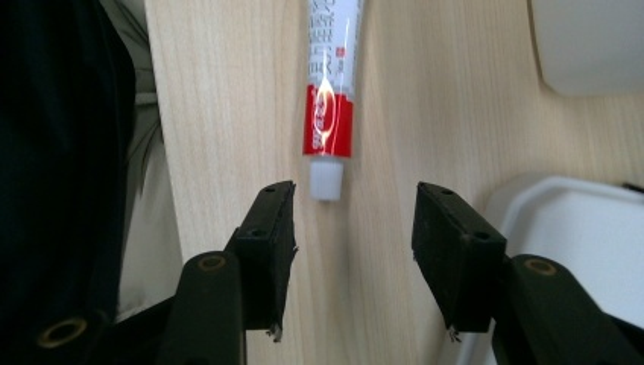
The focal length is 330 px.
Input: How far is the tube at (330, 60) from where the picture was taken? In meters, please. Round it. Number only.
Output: 0.13
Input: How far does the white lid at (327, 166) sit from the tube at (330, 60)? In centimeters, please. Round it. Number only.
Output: 4
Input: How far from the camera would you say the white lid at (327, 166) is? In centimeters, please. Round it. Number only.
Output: 14
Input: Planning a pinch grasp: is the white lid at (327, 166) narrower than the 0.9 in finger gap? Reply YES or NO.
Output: YES
